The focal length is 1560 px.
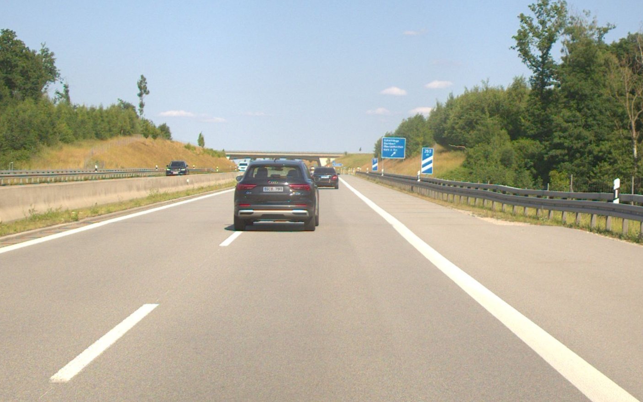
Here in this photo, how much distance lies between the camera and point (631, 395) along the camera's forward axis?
34.3ft

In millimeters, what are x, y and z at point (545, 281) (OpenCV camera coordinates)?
(2957, 1056, 20584)

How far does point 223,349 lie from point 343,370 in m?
1.52

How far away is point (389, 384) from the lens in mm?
10927

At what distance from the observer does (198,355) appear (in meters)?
12.4

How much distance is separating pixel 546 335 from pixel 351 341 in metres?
1.86

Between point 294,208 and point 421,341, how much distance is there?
61.0ft

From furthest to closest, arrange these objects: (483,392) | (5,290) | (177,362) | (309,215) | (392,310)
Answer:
(309,215) > (5,290) > (392,310) > (177,362) > (483,392)

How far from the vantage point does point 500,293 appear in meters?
18.7

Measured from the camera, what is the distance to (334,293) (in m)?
18.6

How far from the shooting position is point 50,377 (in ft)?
36.6

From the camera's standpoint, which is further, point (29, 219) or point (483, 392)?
point (29, 219)

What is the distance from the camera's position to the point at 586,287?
19528 mm

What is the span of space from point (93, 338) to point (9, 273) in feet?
26.0

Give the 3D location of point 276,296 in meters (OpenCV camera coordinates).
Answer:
(-0.53, 1.10, 18.19)

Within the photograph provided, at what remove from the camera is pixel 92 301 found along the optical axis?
1717 centimetres

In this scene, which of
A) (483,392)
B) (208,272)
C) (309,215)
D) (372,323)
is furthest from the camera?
(309,215)

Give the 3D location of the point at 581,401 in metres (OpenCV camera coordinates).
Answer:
(1.70, 1.30, 10.21)

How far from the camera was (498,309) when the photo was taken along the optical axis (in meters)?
16.6

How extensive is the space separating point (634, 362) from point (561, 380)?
4.25ft

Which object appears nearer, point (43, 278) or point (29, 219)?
point (43, 278)

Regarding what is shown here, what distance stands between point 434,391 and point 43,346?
3845mm

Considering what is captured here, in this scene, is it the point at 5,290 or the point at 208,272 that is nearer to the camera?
the point at 5,290
